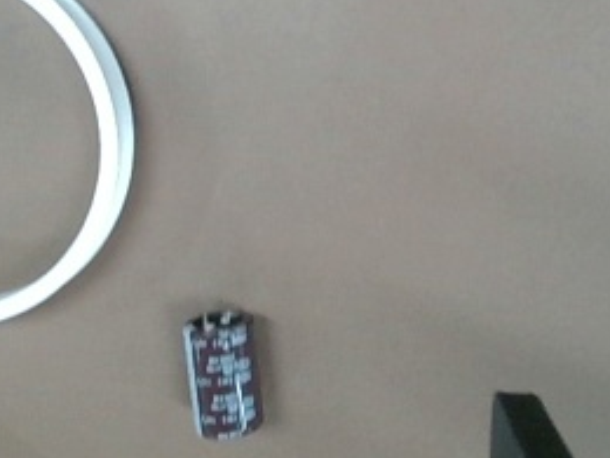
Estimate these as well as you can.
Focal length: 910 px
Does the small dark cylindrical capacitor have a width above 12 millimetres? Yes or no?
Yes.

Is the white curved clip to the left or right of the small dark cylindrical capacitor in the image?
Left.

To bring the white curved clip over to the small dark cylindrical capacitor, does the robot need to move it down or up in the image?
Down.

